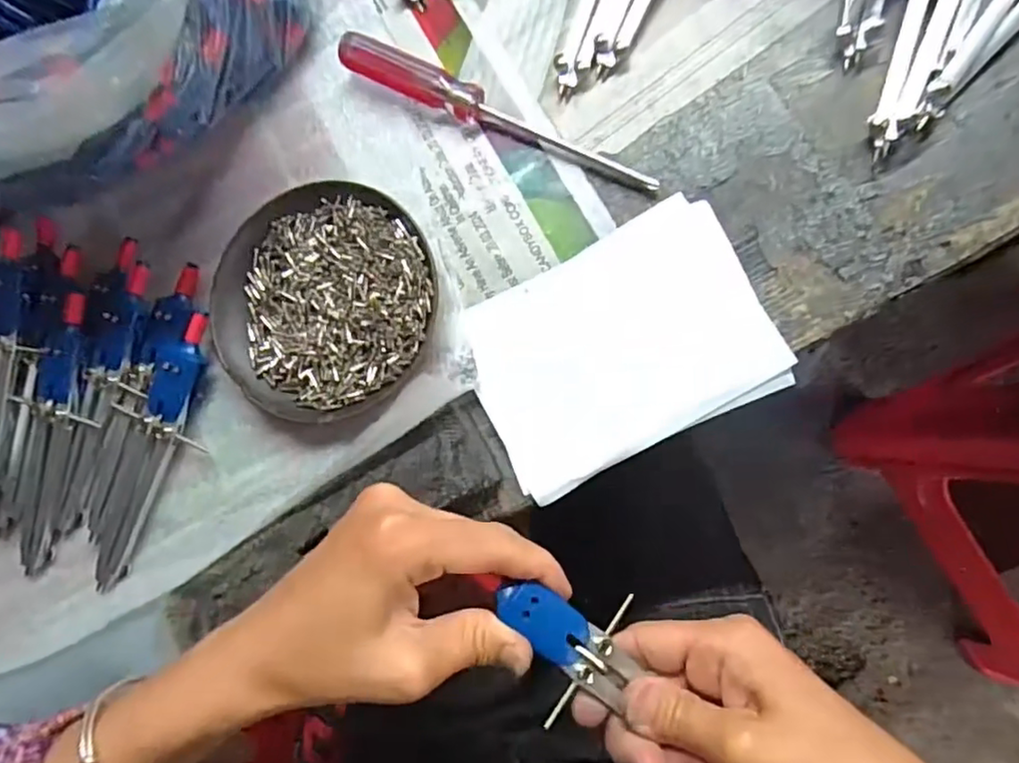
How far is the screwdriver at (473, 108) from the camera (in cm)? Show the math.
Opposite edges: (338, 44), (659, 189)
Real span parallel to the image plane ≈ 17.5 cm
Span in the image = √((659 − 338)² + (189 − 44)²) = 352 px
Focal length ≈ 620 px
Distance = focal length × real span ÷ span in the image = 620 × 17.5 ÷ 352 = 30.8 cm
